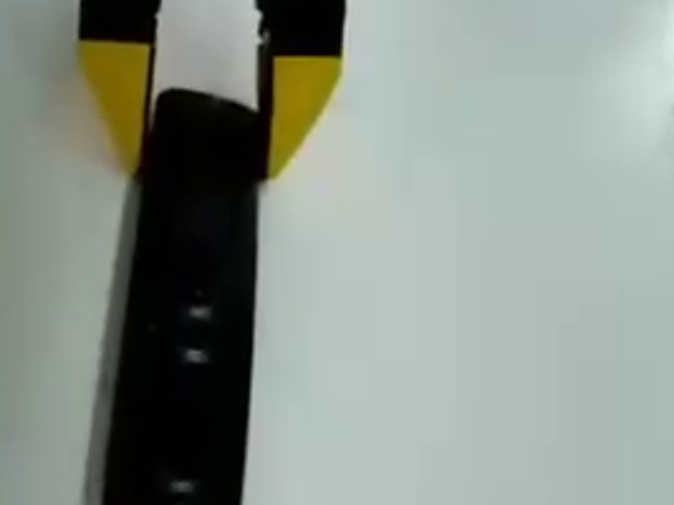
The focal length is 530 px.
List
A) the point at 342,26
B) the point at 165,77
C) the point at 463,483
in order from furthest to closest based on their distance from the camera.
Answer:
the point at 165,77 → the point at 463,483 → the point at 342,26

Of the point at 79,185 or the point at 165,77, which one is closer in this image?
the point at 79,185

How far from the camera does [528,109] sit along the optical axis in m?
0.261

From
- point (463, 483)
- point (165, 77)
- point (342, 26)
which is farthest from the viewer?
point (165, 77)

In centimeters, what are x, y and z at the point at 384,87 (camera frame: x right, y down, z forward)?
(2.4, -7.1, 22.6)

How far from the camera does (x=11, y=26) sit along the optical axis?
0.174 m

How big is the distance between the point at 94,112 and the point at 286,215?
77 millimetres

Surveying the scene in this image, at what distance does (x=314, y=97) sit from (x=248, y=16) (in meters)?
0.091

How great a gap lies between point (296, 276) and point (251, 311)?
0.027 metres

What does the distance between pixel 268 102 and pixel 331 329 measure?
0.073 metres

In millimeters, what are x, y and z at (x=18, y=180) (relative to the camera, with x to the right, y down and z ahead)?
(-102, -25, 151)

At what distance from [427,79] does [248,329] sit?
6.03 inches

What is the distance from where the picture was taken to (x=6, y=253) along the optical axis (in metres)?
0.140

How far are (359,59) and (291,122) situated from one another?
0.088 metres

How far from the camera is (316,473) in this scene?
15.0 centimetres

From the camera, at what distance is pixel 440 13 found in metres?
0.269

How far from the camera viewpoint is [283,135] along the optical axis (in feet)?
0.525

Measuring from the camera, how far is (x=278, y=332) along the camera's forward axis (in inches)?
6.43

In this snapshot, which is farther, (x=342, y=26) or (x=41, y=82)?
(x=41, y=82)

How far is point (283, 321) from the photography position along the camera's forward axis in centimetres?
16.5

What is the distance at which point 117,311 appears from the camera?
5.79 inches

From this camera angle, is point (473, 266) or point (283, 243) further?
point (473, 266)

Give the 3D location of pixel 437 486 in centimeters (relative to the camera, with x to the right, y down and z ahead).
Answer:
(3.7, 7.4, 16.3)
